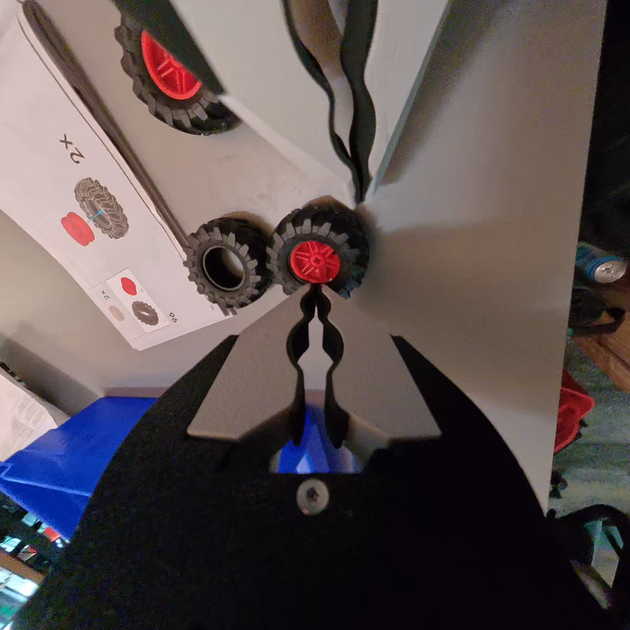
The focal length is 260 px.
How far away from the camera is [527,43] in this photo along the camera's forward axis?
10.4 centimetres

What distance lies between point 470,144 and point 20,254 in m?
0.353

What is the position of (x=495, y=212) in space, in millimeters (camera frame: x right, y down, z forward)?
(92, -52, 134)

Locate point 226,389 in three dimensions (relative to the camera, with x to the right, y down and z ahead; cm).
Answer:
(-2.5, 2.1, 7.6)

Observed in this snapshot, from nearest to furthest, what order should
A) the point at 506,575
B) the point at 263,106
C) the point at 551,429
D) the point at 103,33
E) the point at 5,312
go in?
the point at 506,575, the point at 263,106, the point at 103,33, the point at 551,429, the point at 5,312

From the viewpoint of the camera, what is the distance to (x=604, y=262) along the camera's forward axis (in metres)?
0.602

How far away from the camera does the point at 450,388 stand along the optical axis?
0.252 ft

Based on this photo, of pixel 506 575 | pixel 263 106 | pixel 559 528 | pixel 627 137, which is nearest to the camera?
pixel 506 575

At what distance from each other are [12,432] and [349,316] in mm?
445

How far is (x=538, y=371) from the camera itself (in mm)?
170

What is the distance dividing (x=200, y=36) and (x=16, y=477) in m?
0.336

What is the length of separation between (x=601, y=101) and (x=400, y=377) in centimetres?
15.1

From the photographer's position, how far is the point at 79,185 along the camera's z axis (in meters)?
0.178

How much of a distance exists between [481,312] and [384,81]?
0.138m

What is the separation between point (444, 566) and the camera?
0.042 meters

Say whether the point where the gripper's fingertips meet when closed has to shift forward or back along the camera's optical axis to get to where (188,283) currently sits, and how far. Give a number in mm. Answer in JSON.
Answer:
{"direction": "forward", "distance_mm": 47}

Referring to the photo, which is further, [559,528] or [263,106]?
[559,528]

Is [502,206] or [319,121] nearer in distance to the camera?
[319,121]

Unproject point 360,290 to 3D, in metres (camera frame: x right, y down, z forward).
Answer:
(0.030, -0.016, 0.174)

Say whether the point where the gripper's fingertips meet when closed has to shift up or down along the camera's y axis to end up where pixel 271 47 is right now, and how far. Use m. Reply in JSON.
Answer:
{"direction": "up", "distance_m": 0.044}

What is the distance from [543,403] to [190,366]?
285 mm

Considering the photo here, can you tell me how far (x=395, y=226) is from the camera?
0.149 meters

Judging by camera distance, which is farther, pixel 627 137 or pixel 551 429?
pixel 551 429

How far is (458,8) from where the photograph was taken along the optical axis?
0.104 metres

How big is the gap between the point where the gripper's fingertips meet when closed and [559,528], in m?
1.232

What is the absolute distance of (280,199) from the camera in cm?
15.8

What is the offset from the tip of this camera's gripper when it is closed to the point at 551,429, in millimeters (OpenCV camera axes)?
(169, 96, 36)
